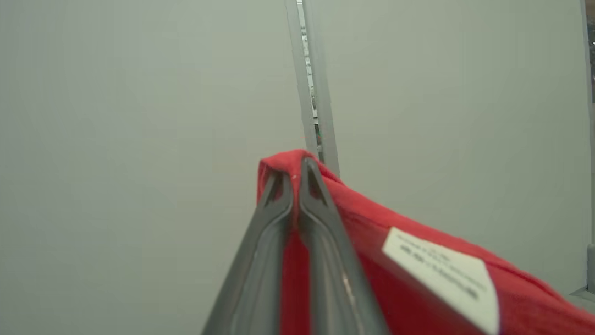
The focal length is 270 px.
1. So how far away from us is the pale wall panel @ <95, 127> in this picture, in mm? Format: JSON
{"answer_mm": 514}
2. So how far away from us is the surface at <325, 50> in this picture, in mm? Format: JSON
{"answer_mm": 529}
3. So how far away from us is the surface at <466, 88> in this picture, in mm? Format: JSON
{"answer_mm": 594}
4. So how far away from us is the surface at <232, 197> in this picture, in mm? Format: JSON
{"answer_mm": 623}
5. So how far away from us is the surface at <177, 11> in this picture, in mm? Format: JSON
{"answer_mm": 545}
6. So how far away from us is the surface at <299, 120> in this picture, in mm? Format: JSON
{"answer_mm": 602}
